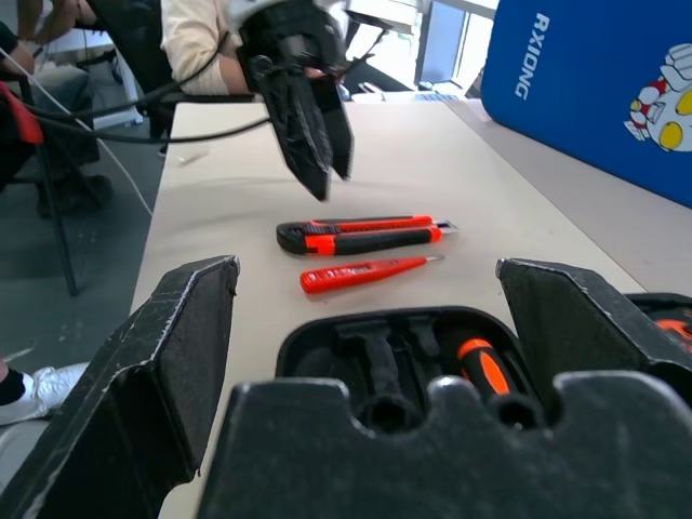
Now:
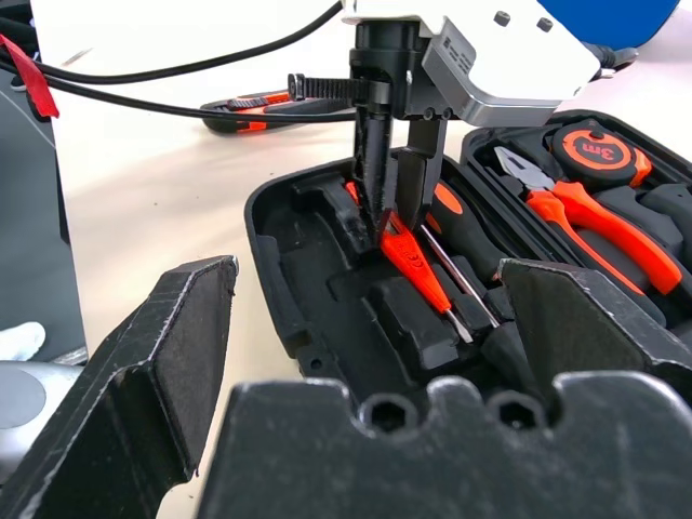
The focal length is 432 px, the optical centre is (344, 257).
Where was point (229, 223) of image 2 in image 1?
[270, 350]
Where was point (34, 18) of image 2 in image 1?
[173, 121]
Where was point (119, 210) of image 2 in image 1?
hidden
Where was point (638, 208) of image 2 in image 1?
out of view
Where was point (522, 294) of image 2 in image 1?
on the gripper
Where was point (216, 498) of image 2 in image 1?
on the gripper
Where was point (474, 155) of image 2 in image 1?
hidden
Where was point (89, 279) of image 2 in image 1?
hidden
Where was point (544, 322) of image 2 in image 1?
on the gripper
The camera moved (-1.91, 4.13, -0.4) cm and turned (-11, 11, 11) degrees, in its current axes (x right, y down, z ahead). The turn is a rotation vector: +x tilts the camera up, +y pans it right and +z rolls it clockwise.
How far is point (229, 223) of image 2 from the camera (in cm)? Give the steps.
Same point in image 1: (270, 350)
Lens distortion: small
With the camera's turn undone = (270, 350) rotated by (11, -11, -11) degrees = (196, 289)
Shift in y = 289 - 223 = 66 px
Pixels from centre = 289 - 257 = 32 px
Depth = (focal length · move down - pixels from centre · move ahead) / shift = (432 · 4.13 - 32 · (-0.4)) / 66 = (1784.16 - (-12.8)) / 66 = 1796.96 / 66 = 27.2 cm
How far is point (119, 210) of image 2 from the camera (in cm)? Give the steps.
Same point in image 1: hidden, so can't triangulate
Estimated depth ≈ 27.3 cm
